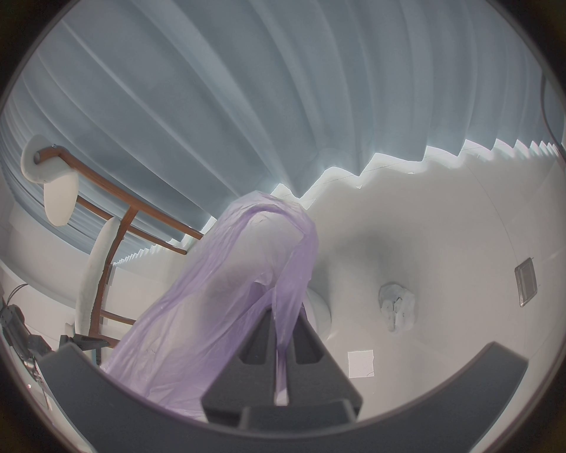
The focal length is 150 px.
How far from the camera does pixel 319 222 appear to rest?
47.2 cm

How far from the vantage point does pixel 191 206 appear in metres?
0.570

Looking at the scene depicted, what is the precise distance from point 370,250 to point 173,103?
643mm

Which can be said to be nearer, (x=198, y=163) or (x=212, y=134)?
(x=212, y=134)

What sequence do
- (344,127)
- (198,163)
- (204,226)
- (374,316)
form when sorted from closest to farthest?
1. (374,316)
2. (344,127)
3. (198,163)
4. (204,226)

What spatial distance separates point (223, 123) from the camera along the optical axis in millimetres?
368

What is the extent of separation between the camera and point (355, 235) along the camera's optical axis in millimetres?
407

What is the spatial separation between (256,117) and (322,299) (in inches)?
19.41

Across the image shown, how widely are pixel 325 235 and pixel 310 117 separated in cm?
34.0

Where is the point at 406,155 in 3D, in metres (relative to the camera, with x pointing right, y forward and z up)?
(0.410, 0.391, 0.236)

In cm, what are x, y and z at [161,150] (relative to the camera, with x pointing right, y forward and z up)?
(-38.4, 37.3, 24.2)

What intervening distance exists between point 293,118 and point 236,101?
151 mm

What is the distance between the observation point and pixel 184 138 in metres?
0.342

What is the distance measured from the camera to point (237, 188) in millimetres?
531

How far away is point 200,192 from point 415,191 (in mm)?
749

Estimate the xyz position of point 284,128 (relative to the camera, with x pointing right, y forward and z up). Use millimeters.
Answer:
(5, 372, 267)

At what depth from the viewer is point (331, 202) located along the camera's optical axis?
48.9cm

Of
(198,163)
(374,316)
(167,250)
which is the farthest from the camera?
(167,250)

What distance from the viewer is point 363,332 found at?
29.1cm

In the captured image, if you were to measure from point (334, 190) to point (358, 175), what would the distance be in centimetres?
10.5

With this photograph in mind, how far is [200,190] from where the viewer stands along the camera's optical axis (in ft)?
1.738

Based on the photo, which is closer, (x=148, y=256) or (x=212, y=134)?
(x=212, y=134)

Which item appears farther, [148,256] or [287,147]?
[148,256]
